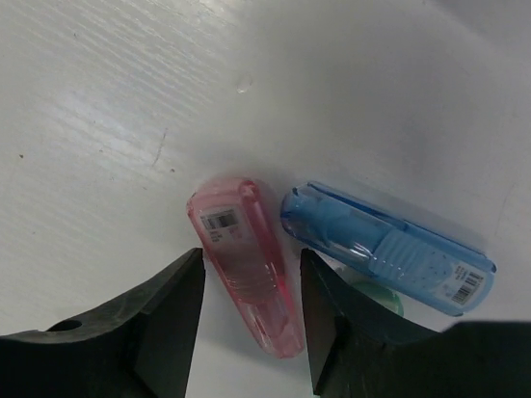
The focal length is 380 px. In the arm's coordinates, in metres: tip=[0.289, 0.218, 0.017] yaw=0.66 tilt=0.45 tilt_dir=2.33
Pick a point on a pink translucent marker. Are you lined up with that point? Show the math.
Pink translucent marker: at (225, 211)
Spot straight below the gripper: (250, 257)
Error right in the picture ≈ -0.007 m
Error up in the picture ≈ 0.025 m
Picture right, in the arm's axes = (cos(yaw), sin(yaw)) = (cos(0.66), sin(0.66)) = (0.790, 0.613)
Picture up, in the arm's axes = (-sin(yaw), cos(yaw)) = (-0.613, 0.790)
Move = error right × picture right + error up × picture up = -0.007 × (0.790, 0.613) + 0.025 × (-0.613, 0.790) = (-0.021, 0.015) m
New position = tip + move = (0.289, 0.218) + (-0.021, 0.015) = (0.268, 0.233) m
Distance to move = √((-0.021)² + 0.015²) = 0.026 m
Lined up (within 0.02 m)? 0.026 ≥ 0.02, so no
